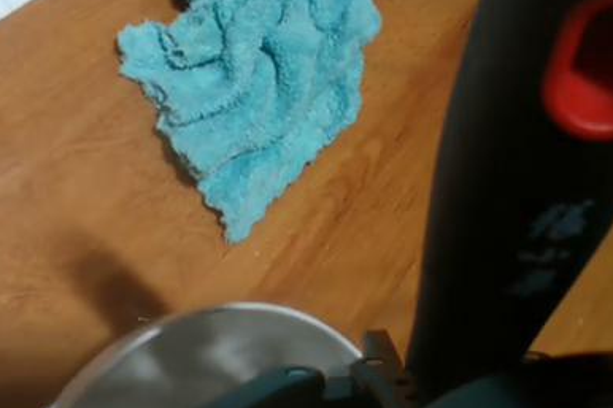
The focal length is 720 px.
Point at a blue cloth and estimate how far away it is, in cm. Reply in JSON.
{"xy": [246, 73], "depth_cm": 38.8}
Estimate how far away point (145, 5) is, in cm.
39.6
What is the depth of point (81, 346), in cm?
35.0
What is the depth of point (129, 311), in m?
0.365
